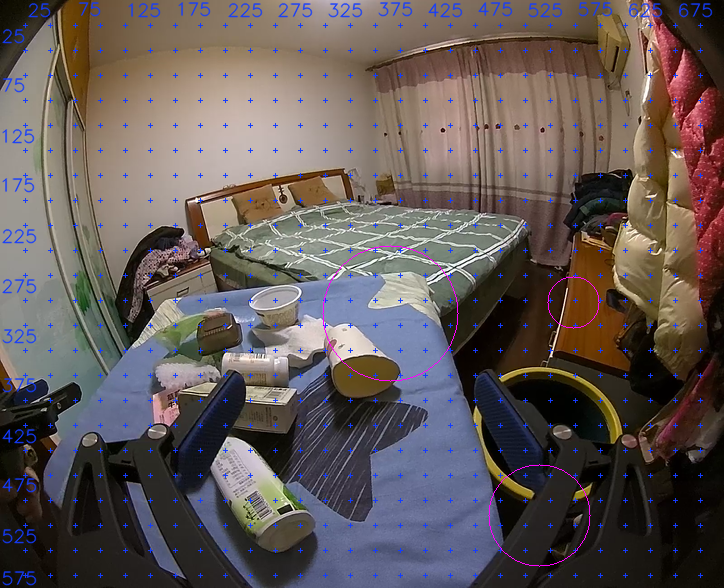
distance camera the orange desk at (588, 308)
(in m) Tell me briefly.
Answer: Close to 0.697 meters.
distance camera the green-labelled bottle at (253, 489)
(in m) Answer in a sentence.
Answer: The green-labelled bottle at (253, 489) sits about 0.160 meters away.
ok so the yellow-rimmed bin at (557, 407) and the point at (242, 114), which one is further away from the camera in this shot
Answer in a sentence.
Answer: The point at (242, 114) lies farther out.
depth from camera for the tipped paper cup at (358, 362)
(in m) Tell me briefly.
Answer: Somewhere near 0.291 meters.
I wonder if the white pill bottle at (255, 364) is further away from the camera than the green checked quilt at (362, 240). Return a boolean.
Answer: false
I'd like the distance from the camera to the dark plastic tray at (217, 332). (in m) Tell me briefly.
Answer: Maybe 0.347 meters.
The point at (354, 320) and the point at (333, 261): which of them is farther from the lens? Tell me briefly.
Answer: The point at (333, 261).
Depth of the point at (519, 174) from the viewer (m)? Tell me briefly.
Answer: Around 2.340 meters.
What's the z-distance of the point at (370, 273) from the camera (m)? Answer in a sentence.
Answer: The camera is 1.114 meters from the point at (370, 273).
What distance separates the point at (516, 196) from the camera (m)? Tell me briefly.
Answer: Roughly 2.449 meters from the viewpoint.
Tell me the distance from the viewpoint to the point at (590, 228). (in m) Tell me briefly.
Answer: Maybe 1.462 meters.
